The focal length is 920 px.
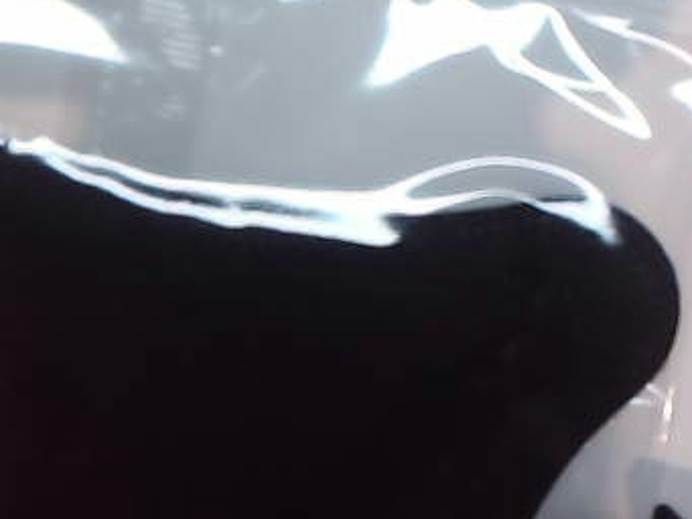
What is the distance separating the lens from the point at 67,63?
0.347 feet

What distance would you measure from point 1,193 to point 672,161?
7.9 centimetres

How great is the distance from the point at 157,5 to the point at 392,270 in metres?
0.041

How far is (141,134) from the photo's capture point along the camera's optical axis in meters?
0.107

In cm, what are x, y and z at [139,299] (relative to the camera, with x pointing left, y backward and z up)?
(2.3, -10.6, -0.4)

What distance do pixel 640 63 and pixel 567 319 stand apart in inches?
1.26

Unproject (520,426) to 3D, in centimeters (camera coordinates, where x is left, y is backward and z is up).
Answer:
(-2.0, -10.9, -1.9)

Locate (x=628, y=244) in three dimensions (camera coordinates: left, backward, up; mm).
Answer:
(-33, -109, 2)

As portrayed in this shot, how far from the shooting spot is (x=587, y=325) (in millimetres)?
109

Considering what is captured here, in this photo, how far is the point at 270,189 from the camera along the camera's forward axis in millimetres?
107

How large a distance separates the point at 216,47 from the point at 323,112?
0.015 meters

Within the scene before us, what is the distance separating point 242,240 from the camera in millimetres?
107

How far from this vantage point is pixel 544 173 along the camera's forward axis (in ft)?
0.358

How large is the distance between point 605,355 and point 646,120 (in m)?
0.029

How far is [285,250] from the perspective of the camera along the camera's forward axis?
0.107 m

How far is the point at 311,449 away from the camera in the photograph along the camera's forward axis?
0.351ft

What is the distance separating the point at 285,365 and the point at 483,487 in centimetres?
2.7

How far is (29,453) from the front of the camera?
0.106 m
